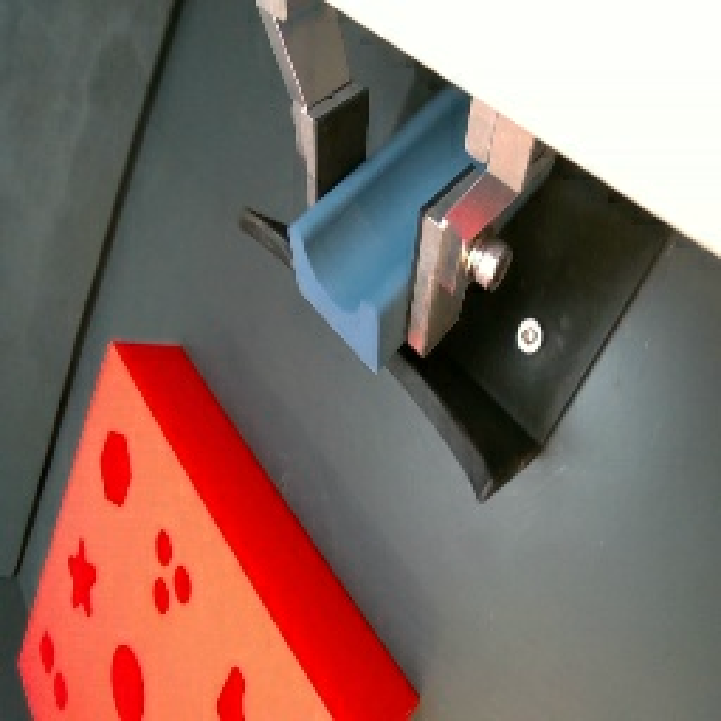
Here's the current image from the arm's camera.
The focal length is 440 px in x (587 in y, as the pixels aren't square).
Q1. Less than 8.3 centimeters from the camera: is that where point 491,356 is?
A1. No

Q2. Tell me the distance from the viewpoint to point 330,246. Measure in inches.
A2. 5.6

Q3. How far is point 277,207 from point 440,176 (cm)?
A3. 12.7

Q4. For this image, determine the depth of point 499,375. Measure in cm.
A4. 18.4

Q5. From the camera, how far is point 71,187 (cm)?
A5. 34.1

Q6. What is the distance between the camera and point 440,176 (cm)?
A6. 16.5

